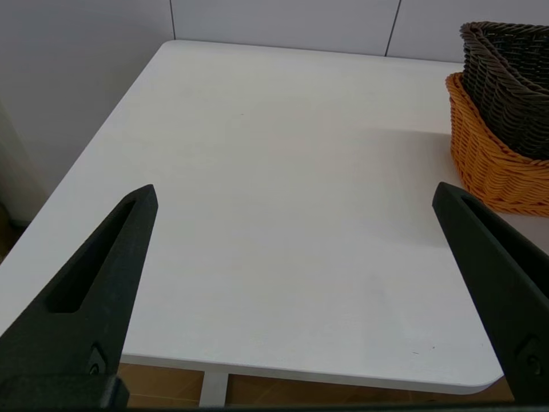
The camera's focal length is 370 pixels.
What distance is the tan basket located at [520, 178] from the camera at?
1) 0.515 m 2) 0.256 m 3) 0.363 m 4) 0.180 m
3
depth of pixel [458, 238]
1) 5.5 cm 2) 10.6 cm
2
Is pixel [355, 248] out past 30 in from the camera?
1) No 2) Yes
1
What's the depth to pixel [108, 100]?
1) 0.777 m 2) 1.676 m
1
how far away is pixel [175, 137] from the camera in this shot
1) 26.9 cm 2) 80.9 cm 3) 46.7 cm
3
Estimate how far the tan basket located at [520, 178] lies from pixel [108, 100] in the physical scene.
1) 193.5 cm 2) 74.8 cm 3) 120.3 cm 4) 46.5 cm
2
